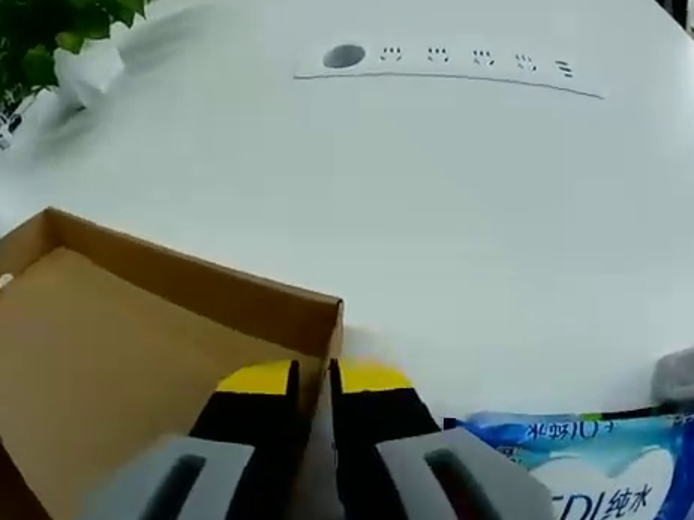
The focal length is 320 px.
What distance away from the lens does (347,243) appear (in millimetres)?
181

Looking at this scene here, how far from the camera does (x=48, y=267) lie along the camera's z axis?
7.28 inches

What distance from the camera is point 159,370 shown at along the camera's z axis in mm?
137

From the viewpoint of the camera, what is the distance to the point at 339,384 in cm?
9.3

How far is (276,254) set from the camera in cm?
18.6

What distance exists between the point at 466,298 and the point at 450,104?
0.144m

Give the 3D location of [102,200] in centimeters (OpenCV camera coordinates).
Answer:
(-24.3, -5.3, 24.3)

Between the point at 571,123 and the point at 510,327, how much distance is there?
16.5cm

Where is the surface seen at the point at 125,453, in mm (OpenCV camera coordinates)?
(-101, 99, 103)

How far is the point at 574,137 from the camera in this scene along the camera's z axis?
0.177m

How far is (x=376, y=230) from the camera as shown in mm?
181

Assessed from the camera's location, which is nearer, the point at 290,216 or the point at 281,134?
the point at 290,216

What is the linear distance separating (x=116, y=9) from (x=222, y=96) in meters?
0.298

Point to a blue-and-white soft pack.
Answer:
[612, 481]

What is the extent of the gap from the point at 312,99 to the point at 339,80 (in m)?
0.031

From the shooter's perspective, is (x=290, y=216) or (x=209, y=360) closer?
(x=209, y=360)

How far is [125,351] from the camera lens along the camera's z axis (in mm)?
142

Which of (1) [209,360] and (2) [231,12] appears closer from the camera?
(1) [209,360]
